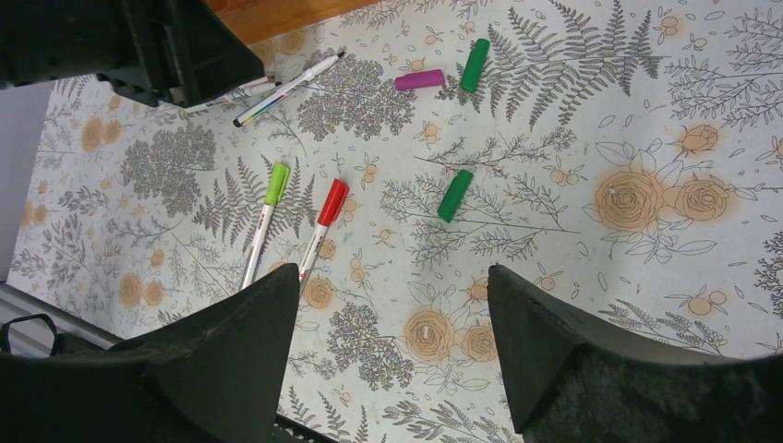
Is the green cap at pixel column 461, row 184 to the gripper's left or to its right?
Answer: Measured against the claw, the green cap at pixel column 461, row 184 lies right.
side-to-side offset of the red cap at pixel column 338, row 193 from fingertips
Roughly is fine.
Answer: With respect to the gripper tips, the lateral displacement of the red cap at pixel column 338, row 193 is 5 cm left.
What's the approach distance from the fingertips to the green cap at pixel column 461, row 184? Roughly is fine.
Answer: The remaining forward travel before the fingers are even with the green cap at pixel column 461, row 184 is 14 cm.
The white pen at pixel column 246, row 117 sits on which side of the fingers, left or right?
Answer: To center on the white pen at pixel column 246, row 117, the arm must translate left.
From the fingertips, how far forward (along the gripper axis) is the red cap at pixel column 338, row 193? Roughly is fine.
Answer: The forward offset of the red cap at pixel column 338, row 193 from the gripper's fingertips along the gripper's pointing direction is 16 cm.
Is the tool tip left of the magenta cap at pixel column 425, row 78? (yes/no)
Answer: Yes
